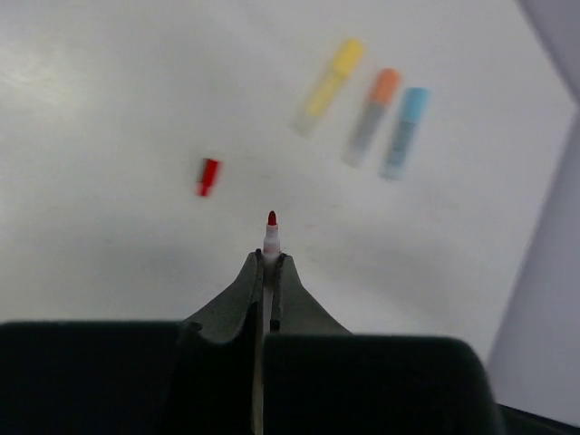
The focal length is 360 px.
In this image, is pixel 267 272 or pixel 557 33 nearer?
pixel 267 272

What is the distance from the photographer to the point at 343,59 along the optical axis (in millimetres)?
386

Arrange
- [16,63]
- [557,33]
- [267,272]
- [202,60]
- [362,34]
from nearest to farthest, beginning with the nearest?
[267,272] → [16,63] → [202,60] → [362,34] → [557,33]

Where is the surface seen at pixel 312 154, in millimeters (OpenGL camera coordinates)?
(25, 71, -386)

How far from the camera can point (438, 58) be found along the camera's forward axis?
1.537ft

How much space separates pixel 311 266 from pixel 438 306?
267mm

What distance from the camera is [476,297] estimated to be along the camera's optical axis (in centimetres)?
61.0

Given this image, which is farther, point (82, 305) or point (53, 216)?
point (82, 305)

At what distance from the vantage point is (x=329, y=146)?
39.6 centimetres

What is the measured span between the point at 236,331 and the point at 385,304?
1.493 ft

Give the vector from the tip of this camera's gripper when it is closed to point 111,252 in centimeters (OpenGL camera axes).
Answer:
(-14.3, -1.0, -14.5)

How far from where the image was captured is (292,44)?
353 mm

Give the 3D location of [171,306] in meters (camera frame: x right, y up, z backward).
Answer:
(-0.109, -0.081, -0.330)

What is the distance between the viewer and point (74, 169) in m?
0.272

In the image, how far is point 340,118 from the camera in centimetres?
39.8

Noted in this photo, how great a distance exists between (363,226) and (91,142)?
0.307 metres

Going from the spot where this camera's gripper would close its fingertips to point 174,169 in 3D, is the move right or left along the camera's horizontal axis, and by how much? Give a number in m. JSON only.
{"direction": "left", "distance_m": 0.095}

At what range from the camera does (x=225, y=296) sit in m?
0.095

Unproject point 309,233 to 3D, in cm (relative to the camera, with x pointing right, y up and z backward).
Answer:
(2.3, -1.5, -40.0)

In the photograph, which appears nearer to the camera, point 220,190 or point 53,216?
point 53,216

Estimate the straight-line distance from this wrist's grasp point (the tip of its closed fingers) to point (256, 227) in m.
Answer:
0.216

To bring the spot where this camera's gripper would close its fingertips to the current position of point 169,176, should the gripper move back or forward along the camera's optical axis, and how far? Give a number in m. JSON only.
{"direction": "forward", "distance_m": 0.161}

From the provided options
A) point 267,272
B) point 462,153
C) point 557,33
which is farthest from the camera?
point 557,33

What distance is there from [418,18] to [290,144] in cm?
24.6

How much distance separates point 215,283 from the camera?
1.147 ft

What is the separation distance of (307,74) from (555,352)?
0.641 metres

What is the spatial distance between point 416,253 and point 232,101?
1.091 ft
